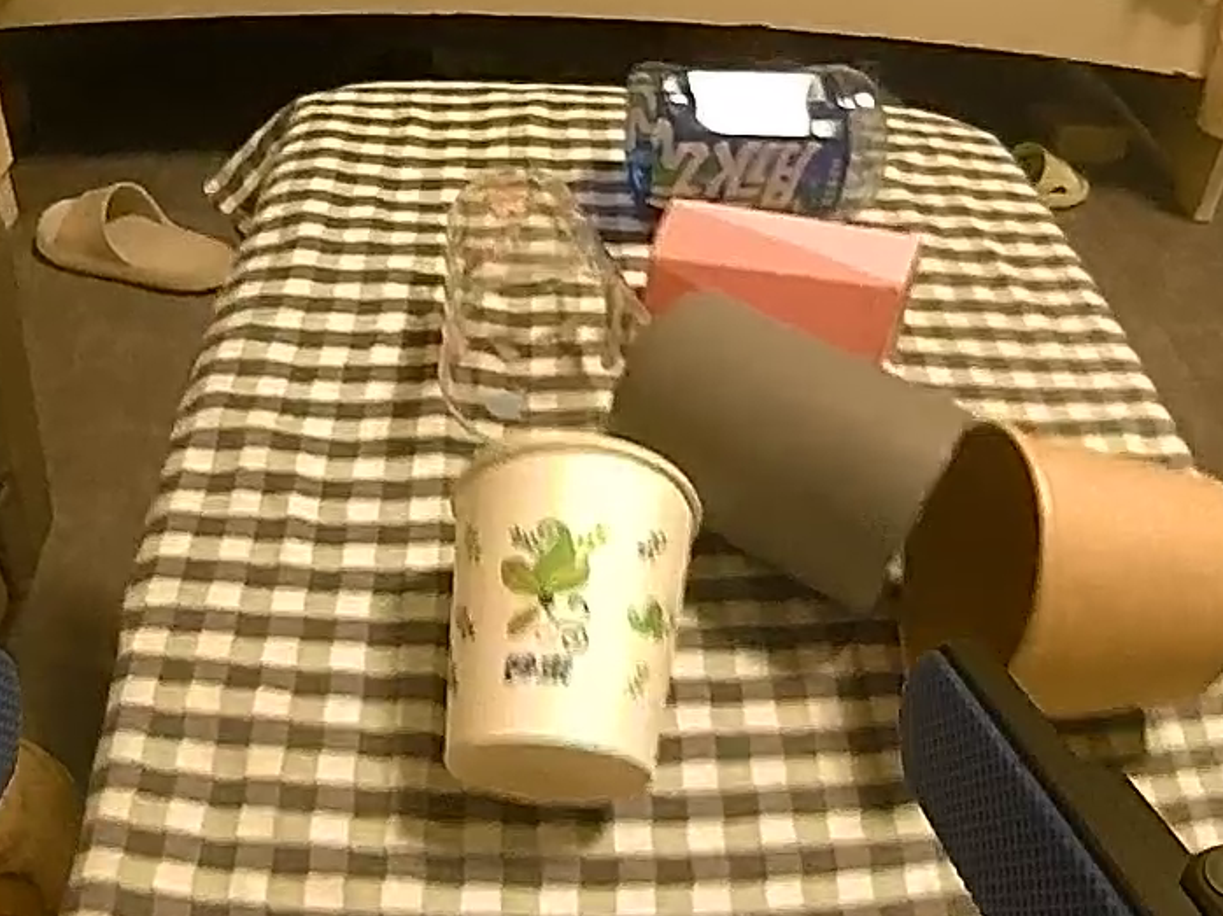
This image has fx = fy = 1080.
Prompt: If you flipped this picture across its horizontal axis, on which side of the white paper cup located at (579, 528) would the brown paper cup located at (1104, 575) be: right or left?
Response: right

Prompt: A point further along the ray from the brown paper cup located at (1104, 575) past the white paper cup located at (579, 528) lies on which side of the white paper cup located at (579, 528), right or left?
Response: left

